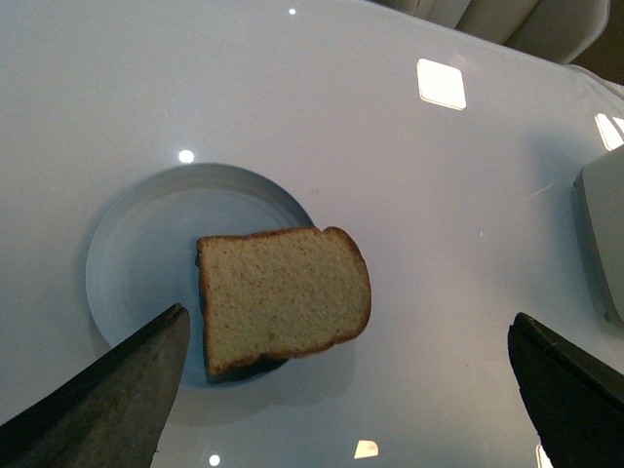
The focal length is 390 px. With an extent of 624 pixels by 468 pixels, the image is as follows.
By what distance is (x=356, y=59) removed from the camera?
1.708ft

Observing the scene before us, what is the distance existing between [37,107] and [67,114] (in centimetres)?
2.6

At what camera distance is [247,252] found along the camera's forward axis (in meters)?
0.331

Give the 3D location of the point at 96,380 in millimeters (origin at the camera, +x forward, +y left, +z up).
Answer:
(70, 39, -25)

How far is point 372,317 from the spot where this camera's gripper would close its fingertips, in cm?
28.0

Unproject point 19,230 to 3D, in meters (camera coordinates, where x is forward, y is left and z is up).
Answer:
(0.310, 0.235, 0.007)

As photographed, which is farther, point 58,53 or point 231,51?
point 231,51

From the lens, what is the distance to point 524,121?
1.880ft

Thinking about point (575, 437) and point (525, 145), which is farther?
point (525, 145)

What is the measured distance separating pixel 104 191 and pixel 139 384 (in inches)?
12.34

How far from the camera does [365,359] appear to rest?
0.352 m

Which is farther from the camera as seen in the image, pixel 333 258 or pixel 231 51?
pixel 231 51

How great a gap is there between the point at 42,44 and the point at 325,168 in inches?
12.27

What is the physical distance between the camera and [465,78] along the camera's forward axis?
1.889 feet

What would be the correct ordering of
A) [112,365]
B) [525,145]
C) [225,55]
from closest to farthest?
[112,365]
[225,55]
[525,145]

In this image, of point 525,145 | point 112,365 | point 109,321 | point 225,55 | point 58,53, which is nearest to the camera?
point 112,365

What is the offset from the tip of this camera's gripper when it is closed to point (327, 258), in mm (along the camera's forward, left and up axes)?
(233, -4, 5)

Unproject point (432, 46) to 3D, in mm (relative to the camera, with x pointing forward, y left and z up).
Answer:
(586, -183, 293)

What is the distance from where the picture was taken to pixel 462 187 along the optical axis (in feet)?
1.575

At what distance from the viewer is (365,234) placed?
40.7 cm

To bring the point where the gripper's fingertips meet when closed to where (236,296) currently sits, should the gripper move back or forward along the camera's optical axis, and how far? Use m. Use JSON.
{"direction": "forward", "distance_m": 0.209}

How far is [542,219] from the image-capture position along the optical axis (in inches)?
19.61

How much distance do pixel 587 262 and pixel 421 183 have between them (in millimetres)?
243

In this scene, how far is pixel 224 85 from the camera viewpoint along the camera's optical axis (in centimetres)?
43.4

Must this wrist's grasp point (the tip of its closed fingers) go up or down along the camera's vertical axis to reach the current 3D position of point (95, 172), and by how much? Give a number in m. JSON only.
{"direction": "up", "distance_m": 0.082}

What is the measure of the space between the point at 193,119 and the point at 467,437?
1.335 ft

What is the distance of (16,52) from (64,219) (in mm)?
193
